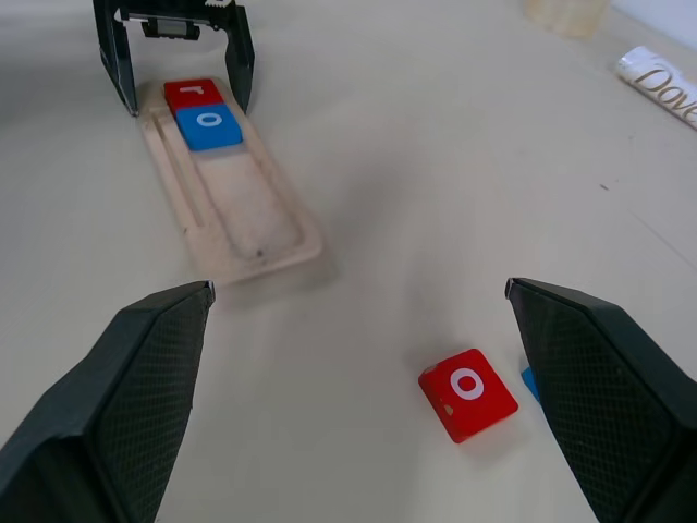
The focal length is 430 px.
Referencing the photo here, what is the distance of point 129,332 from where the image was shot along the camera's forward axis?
69 mm

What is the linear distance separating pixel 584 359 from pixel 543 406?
22 mm

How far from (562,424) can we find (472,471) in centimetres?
10.3

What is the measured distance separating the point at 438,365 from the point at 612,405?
0.125 m

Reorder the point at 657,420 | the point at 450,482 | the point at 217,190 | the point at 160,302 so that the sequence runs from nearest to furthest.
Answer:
the point at 657,420, the point at 160,302, the point at 450,482, the point at 217,190

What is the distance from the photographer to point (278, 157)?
26.0 centimetres

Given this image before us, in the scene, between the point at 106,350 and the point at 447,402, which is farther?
the point at 447,402

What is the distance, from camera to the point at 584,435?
73 mm

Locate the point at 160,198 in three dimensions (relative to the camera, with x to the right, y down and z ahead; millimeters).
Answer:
(-95, -32, 224)

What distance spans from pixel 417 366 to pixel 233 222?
0.375 feet

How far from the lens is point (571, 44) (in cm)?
47.2

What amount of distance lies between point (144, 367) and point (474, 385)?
15.0cm

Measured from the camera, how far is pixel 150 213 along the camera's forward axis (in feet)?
0.710

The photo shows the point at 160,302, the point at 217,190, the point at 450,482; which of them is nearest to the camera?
the point at 160,302

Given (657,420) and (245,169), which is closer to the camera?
(657,420)

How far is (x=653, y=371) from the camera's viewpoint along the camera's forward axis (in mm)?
61

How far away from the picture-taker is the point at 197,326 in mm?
94

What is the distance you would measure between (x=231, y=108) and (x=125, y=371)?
0.240m

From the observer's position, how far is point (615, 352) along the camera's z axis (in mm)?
65

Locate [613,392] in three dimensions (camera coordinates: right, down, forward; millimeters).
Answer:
(42, 20, 65)

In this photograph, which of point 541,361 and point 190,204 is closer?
point 541,361

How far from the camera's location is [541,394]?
9.0 cm

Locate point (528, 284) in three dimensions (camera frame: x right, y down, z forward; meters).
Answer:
(0.041, 0.005, 0.095)
